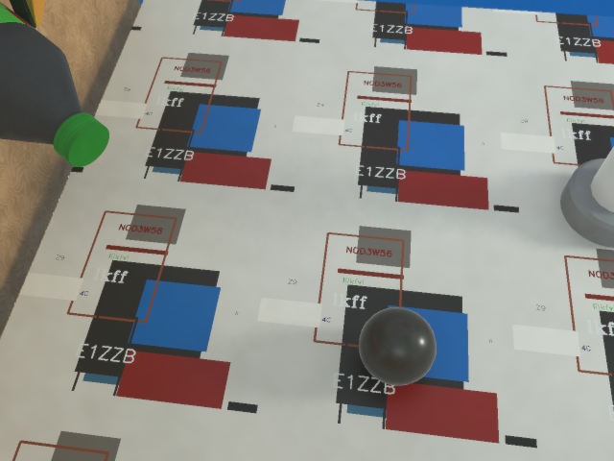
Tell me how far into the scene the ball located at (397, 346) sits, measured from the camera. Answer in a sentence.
It's 19.1 in away.
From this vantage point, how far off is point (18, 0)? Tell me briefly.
Depth: 14.4 in.
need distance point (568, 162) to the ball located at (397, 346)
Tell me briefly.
Estimated: 12.9 in.
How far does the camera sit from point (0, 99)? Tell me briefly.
Estimated at 13.3 in.
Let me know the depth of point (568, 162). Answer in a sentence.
I'd say 26.1 in.
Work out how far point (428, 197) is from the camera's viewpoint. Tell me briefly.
Roughly 25.3 in.
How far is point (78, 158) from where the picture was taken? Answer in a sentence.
The camera is 13.8 in from point (78, 158).
